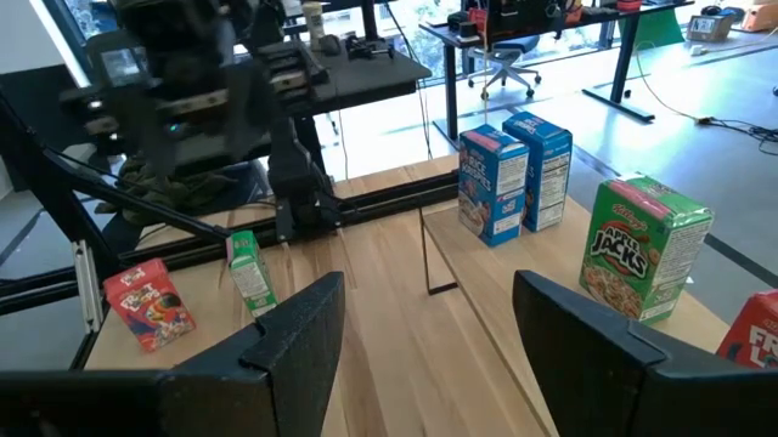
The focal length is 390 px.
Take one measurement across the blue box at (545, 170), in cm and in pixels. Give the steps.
Physical size ≈ 13.3 cm
Edge pixels: (533, 114), (557, 222)
Size in the image = √((557 − 533)² + (222 − 114)²) = 111 px
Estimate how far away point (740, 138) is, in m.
2.51
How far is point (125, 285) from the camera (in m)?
0.53
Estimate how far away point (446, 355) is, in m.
0.53
